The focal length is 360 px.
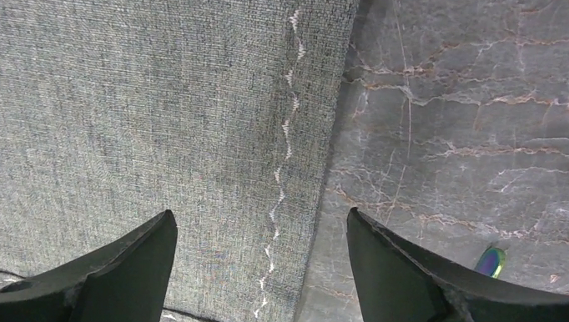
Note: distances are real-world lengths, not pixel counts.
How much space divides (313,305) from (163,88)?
0.472ft

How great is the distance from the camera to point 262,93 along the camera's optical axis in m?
0.15

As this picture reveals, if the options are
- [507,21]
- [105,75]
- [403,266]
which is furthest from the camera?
[105,75]

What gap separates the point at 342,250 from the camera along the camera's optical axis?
0.608 feet

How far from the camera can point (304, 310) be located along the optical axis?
0.21 m

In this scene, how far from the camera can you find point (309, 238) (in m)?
0.18

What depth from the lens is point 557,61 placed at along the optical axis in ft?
0.45

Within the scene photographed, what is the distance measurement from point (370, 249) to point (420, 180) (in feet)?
0.20

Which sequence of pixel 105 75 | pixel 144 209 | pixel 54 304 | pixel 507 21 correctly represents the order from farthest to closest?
1. pixel 144 209
2. pixel 105 75
3. pixel 507 21
4. pixel 54 304

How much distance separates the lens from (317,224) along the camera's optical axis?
18.0 centimetres

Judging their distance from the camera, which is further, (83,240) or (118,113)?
(83,240)

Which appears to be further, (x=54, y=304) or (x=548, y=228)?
(x=548, y=228)

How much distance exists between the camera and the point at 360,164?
16.3 cm

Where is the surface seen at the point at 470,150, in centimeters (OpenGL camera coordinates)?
(7.7, 0.4, -15.4)

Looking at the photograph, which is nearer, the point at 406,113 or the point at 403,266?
the point at 403,266

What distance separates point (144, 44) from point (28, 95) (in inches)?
2.74

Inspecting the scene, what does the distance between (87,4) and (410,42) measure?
0.427 feet

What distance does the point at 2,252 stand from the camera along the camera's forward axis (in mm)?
222

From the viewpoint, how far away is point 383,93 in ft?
0.48

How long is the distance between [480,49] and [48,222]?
0.24 m

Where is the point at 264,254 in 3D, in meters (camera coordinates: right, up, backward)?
(-0.011, -0.051, -0.194)

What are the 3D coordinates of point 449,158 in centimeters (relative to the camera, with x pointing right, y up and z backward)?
(7.0, 0.1, -15.7)

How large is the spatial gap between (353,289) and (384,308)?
0.10 m
